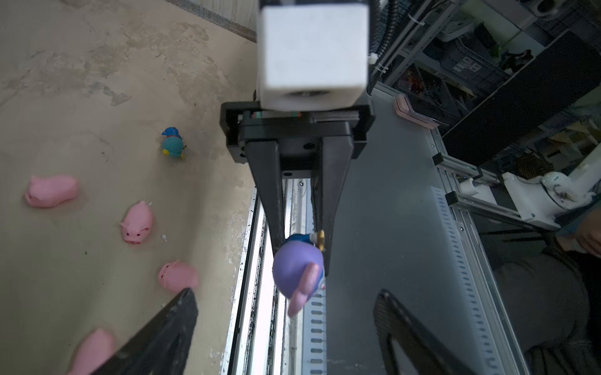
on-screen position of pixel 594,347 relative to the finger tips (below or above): below
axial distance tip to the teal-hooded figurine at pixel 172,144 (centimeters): 26
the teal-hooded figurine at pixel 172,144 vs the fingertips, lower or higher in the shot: higher
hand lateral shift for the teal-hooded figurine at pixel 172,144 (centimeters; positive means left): 18
